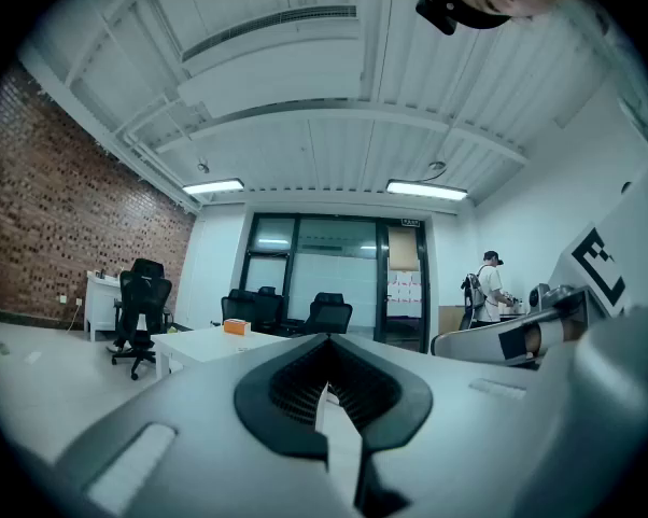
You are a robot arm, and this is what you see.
Prompt: Measured from the camera, is the spot at pixel column 236, row 181 farther than the spot at pixel column 392, row 233? Answer yes or no.
Response: no

Prompt: Measured from the camera, is the spot at pixel column 209, row 209 farther than the spot at pixel column 385, row 320? Answer yes or no.
Response: yes

Prompt: Measured from the camera, is the spot at pixel column 416, row 134 farther than the spot at pixel column 317, row 210? Answer yes or no.
Response: no

Prompt: Camera-to-spot at pixel column 292, row 187 range, in cm? A rough figure will do. Just the number.
Response: 274

